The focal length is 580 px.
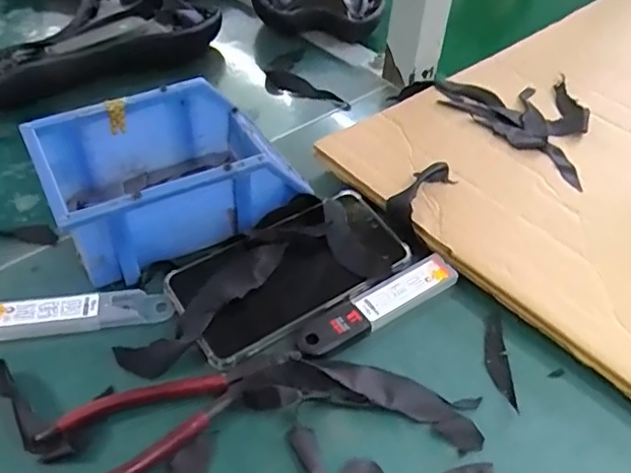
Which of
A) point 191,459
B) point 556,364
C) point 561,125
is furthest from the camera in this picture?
point 561,125

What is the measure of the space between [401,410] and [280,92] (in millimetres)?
364

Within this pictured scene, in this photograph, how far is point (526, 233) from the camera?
44.5 centimetres

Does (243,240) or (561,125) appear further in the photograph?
(561,125)

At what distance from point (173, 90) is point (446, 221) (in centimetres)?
23.6

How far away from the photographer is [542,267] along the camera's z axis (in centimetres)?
42.3

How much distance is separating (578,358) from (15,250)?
16.07 inches

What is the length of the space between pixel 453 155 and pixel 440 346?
0.606ft

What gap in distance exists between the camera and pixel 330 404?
355 millimetres

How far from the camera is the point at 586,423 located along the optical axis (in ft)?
1.16

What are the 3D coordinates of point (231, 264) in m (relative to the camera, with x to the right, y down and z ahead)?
(-0.058, 0.019, 0.402)

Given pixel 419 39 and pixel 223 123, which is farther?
pixel 419 39

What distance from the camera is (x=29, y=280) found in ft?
1.37

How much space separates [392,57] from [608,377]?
36.1 cm

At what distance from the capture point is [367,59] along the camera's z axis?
650mm

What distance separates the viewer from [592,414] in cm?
35.9

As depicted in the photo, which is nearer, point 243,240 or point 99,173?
point 243,240

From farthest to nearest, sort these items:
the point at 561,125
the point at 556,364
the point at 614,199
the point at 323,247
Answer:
the point at 561,125
the point at 614,199
the point at 323,247
the point at 556,364

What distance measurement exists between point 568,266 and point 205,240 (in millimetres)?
265

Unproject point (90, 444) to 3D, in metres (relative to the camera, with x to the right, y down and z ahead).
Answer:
(-0.128, 0.118, 0.329)

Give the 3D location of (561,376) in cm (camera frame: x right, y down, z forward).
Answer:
(15.8, 9.0, 37.9)

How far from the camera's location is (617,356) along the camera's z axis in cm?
38.1

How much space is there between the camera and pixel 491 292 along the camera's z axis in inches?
16.31
